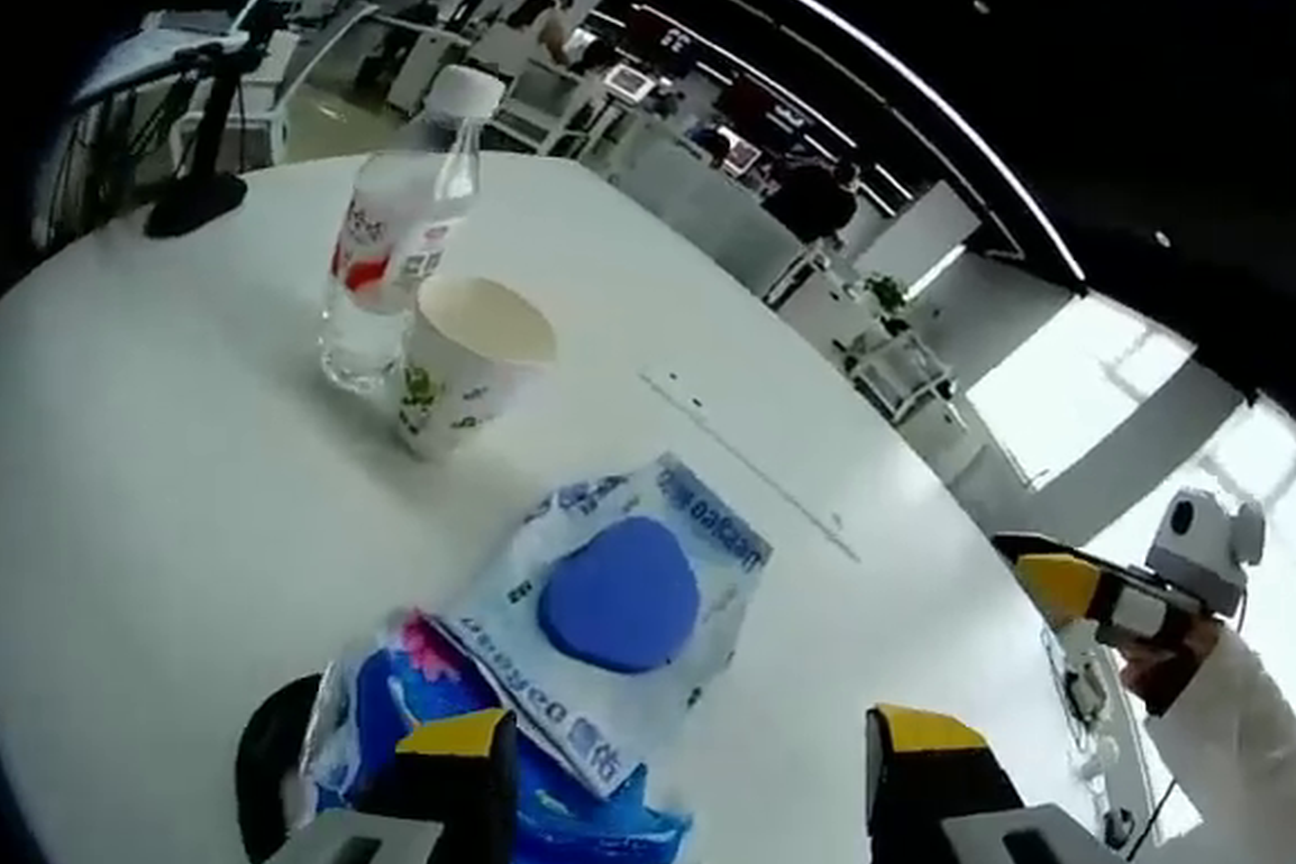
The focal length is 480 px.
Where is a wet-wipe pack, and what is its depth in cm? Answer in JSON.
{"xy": [605, 690], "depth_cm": 20.3}
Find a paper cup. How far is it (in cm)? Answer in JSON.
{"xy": [481, 315], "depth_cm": 20.1}
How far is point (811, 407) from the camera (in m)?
0.669
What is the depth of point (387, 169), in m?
0.127
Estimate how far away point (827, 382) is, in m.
0.830
